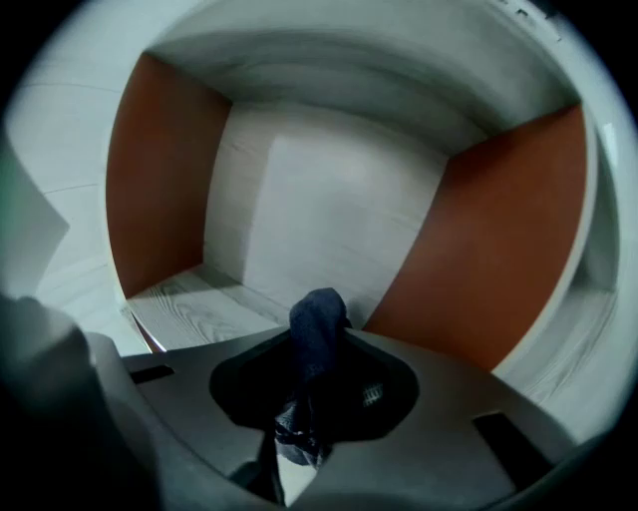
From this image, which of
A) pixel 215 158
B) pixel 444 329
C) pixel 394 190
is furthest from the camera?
pixel 215 158

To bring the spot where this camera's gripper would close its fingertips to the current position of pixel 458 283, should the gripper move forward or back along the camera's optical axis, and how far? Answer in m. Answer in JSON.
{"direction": "back", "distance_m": 0.029}

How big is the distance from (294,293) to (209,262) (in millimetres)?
148

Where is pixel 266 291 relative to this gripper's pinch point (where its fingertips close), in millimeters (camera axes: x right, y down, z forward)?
(-65, 2, 91)

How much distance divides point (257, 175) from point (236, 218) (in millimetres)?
60

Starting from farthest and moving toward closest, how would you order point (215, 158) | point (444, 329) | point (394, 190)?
point (215, 158)
point (394, 190)
point (444, 329)

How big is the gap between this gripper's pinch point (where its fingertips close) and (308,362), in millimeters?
31

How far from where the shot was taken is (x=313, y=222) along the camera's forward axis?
0.16 metres

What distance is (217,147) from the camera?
0.15 meters

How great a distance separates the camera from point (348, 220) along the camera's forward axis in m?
0.15

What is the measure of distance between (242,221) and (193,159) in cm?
9.7

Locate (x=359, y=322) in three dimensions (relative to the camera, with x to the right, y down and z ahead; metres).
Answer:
(0.052, 0.090, 0.179)

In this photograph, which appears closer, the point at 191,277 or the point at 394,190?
the point at 394,190

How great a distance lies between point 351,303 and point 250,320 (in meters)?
0.12

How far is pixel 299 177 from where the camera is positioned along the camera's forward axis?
0.475 feet

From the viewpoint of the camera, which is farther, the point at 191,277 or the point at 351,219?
the point at 191,277

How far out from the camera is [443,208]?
0.376 ft

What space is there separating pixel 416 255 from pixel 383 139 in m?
0.12

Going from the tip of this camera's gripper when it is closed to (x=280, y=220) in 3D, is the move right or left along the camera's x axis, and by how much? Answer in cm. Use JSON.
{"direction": "left", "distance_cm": 3.6}

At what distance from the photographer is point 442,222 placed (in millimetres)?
113

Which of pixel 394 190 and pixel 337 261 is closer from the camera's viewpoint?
pixel 394 190

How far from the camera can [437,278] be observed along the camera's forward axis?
10.1 cm

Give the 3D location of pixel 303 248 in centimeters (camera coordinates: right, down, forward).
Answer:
(-1.7, -0.5, 16.7)

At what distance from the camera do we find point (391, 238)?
144mm

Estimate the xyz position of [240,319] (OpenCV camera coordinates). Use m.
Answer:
(-0.090, 0.078, 0.154)

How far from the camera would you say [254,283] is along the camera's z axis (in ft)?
0.65

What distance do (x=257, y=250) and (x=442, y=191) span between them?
0.21 m
